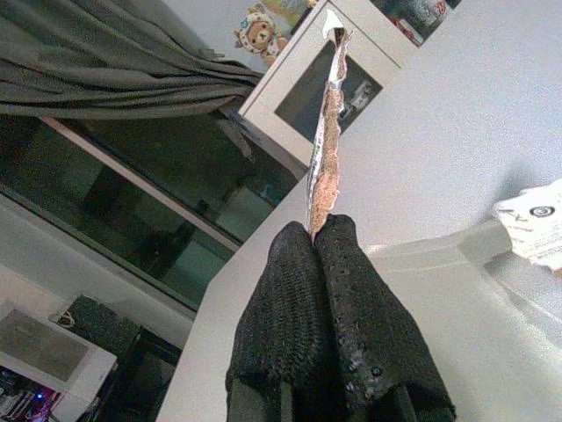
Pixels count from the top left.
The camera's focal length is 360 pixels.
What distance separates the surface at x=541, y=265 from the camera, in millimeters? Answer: 166 millimeters
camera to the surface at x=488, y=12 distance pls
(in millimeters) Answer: 404 millimeters
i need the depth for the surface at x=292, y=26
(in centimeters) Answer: 113.5 centimeters
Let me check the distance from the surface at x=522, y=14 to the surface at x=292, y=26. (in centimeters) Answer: 91.8 centimeters
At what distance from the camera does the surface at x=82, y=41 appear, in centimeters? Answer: 114.8 centimeters
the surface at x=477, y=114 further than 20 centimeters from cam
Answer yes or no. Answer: yes
